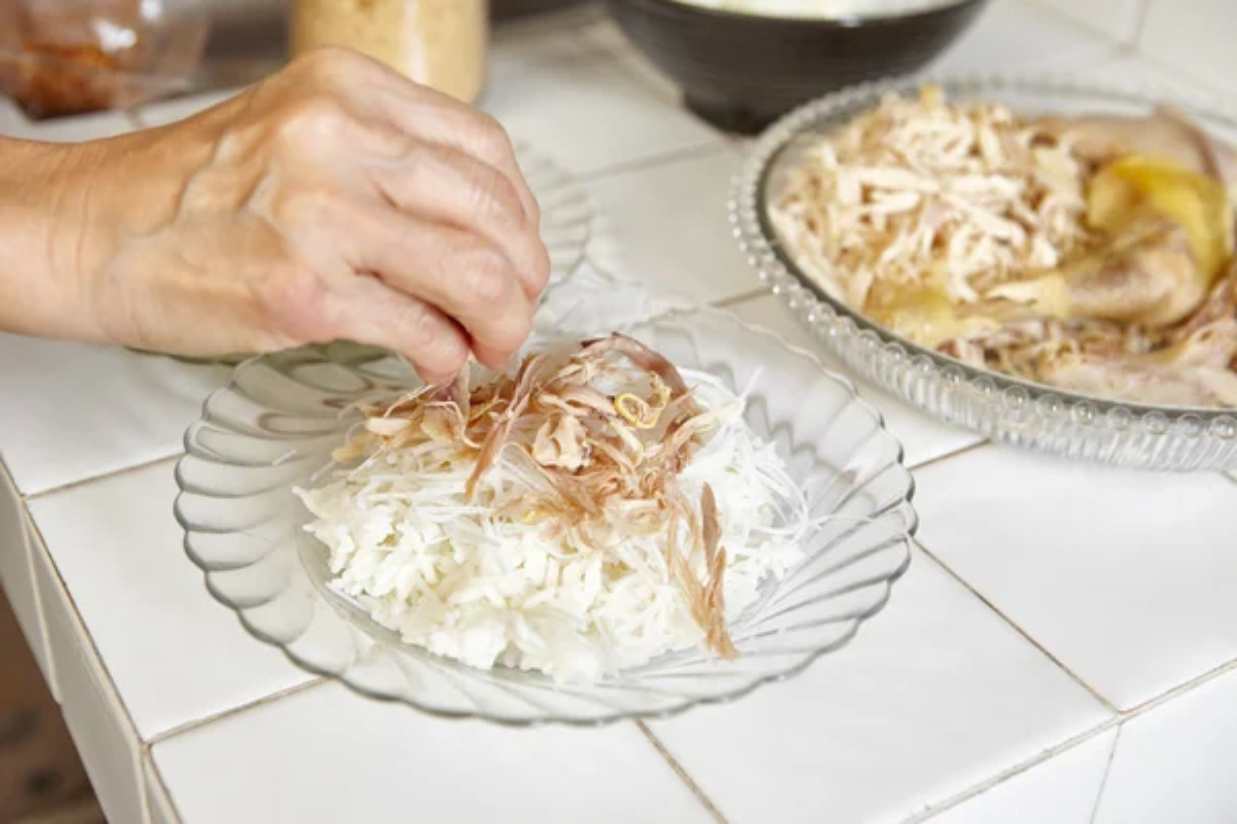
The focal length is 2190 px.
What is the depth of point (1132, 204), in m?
0.886
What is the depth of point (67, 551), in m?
0.738
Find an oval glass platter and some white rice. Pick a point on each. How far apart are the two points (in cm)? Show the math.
Oval glass platter: at (374, 662), depth ~ 65.0 cm
White rice: at (537, 573), depth ~ 67.8 cm
Offset across the image ~ 5.3 cm
Depth offset = 67.8 - 65.0 = 2.8 cm
Total distance = sqrt(offset across the image**2 + depth offset**2) = sqrt(5.3**2 + 2.8**2) = 6.0 cm
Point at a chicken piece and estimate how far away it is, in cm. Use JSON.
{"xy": [1139, 248], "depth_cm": 84.4}
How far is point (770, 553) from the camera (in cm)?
69.7
